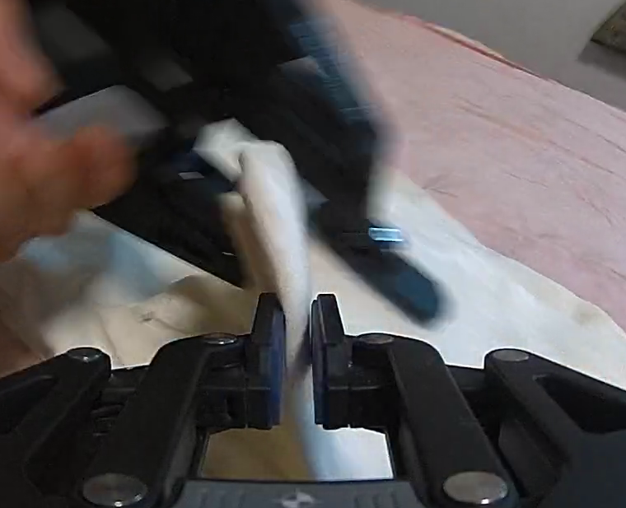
The actual distance between the surface at (609, 291) and the surface at (619, 67) is close to 129.4 cm.
Of the surface at (595, 16) and the surface at (609, 291), the one nearer the lens is the surface at (609, 291).
The surface at (595, 16) and the surface at (599, 263) sit about 129.3 cm from each other.
The surface at (196, 24) sits 15.9 cm from the camera.
